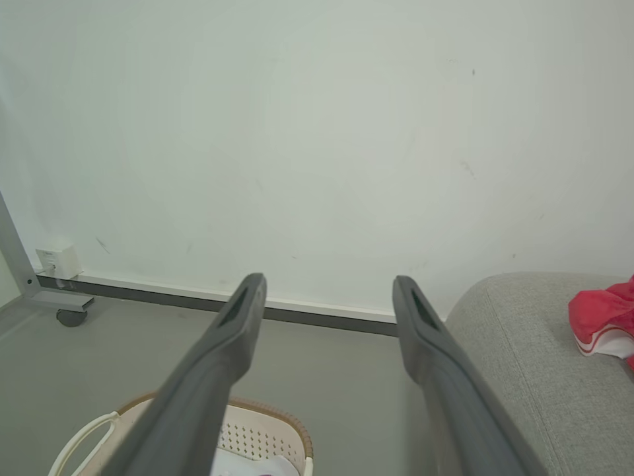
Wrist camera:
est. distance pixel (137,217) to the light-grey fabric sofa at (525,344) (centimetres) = 85.4
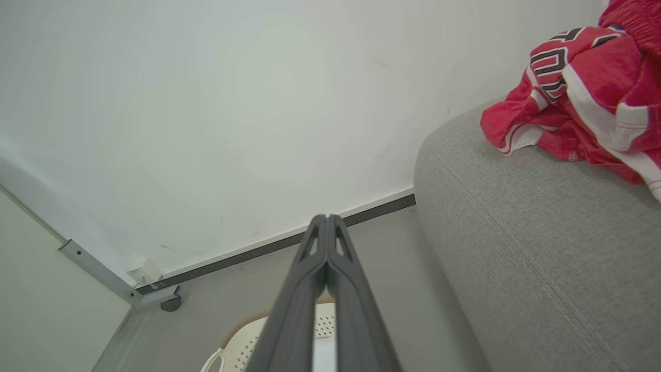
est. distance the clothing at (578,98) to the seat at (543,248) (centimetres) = 12.7
